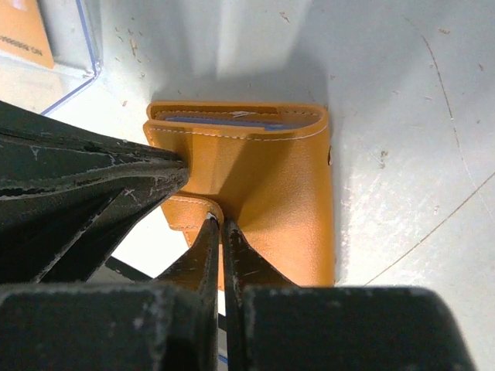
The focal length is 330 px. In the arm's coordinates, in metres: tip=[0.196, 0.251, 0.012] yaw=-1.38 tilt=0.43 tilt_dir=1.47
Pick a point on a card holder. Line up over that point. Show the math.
Card holder: pixel (251, 146)
Going straight down, the gripper lands at: (233, 206)
Offset right in the image ≈ 0.012 m
Offset up in the image ≈ 0.048 m
Image right, in the arm's axes = (cos(yaw), sin(yaw)) = (cos(-1.38), sin(-1.38)) = (0.190, -0.982)
Image up, in the arm's axes = (-sin(yaw), cos(yaw)) = (0.982, 0.190)
Move = offset right · image right + offset up · image up = 0.012 · (0.190, -0.982) + 0.048 · (0.982, 0.190) = (0.049, -0.003) m
Target = tip + move = (0.196, 0.251) + (0.049, -0.003) = (0.245, 0.248) m
Length of the move = √(0.049² + (-0.003)²) = 0.049 m
Lined up before moving (within 0.02 m)? 0.049 ≥ 0.02, so no
